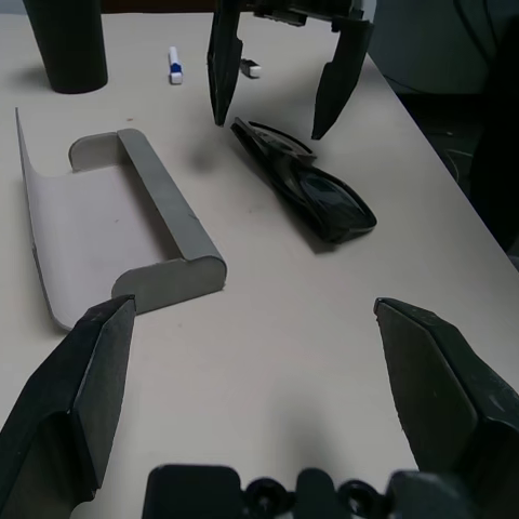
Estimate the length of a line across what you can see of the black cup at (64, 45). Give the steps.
True size ≈ 6.1 cm
Opposite edges: (39, 48), (103, 41)
Apparent size = √((103 - 39)² + (48 - 41)²) = 64 px
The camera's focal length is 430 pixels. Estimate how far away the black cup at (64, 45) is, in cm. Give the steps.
Depth = focal length · true size / apparent size = 430 · 6.1 / 64 = 41.0 cm
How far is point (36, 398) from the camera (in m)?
0.077
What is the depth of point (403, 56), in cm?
174.3
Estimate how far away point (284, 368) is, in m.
0.180
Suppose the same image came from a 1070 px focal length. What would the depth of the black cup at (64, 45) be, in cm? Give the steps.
Depth = focal length · true size / apparent size = 1070 · 6.1 / 64 = 102.0 cm
